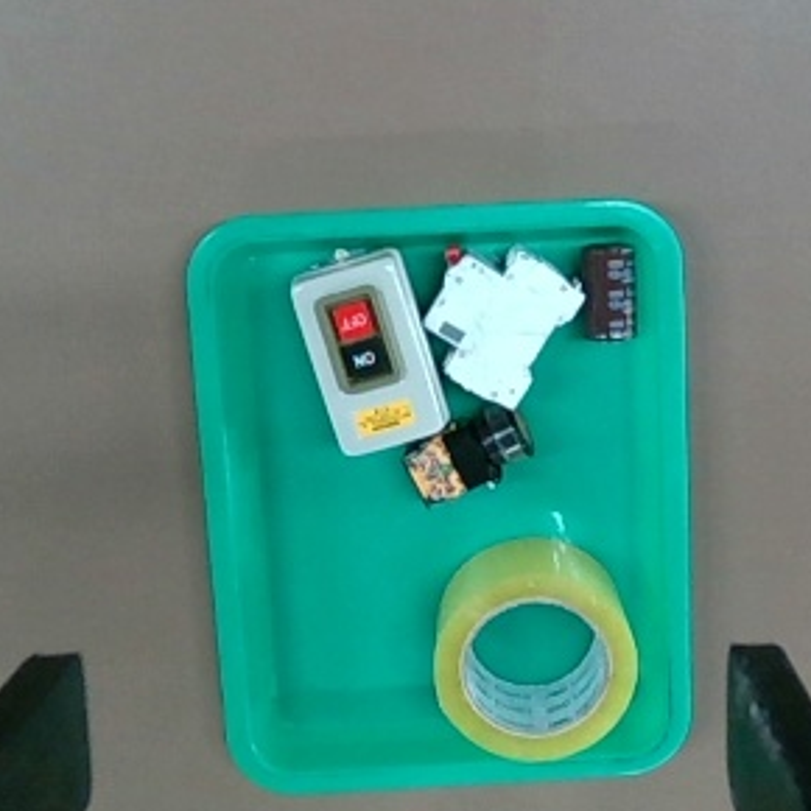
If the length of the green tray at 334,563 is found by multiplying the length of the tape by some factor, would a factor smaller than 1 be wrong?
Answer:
Yes
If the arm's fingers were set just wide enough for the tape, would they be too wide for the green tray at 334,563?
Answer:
No
